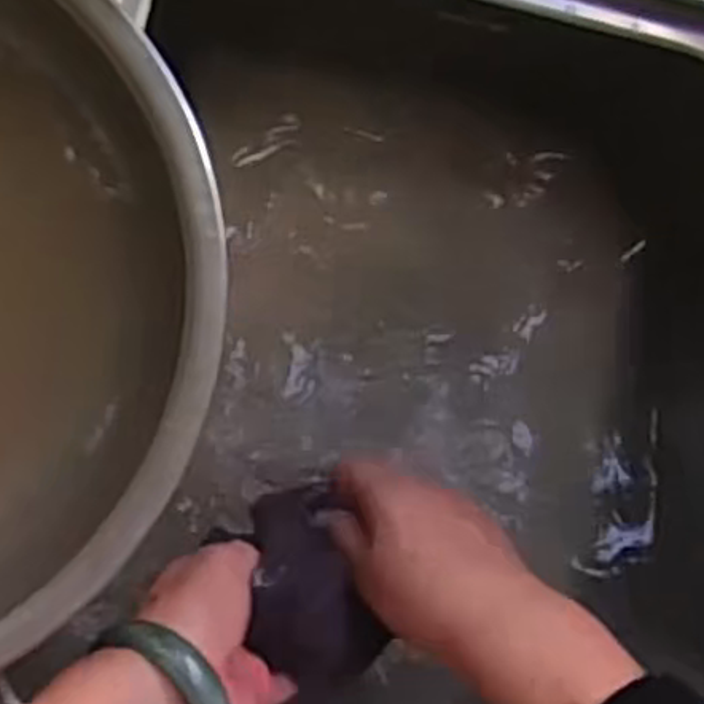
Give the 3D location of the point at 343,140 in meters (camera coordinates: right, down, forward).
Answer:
(-0.005, -0.120, 0.606)

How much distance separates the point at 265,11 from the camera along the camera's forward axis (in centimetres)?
57.1

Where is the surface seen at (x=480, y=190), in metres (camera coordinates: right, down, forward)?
(0.075, -0.095, 0.627)

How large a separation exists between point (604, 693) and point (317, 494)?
0.571ft

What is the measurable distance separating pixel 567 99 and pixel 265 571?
319mm

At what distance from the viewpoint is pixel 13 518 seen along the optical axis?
1.432 feet

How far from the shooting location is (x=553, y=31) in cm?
60.0

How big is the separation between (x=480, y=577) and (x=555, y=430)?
0.18 m

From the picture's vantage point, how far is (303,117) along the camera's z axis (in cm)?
60.0

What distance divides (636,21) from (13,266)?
310mm

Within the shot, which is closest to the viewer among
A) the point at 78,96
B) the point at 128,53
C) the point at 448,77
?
the point at 128,53

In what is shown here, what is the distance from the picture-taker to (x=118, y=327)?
43.6cm

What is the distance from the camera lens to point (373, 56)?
0.60m

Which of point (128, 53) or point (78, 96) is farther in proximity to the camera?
point (78, 96)

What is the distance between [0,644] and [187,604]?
7.4 centimetres

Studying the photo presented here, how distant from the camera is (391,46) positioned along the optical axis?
59.6 cm

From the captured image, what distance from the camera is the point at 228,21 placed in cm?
57.0

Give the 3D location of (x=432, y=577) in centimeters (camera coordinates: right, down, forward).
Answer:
(3.5, 9.7, 47.7)

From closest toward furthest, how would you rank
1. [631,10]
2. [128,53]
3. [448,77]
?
1. [128,53]
2. [631,10]
3. [448,77]

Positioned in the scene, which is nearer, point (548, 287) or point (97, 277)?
point (97, 277)

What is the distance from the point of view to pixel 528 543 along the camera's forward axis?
0.62 meters

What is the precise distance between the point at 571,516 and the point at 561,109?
23.5 centimetres

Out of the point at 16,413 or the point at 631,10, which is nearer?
the point at 16,413
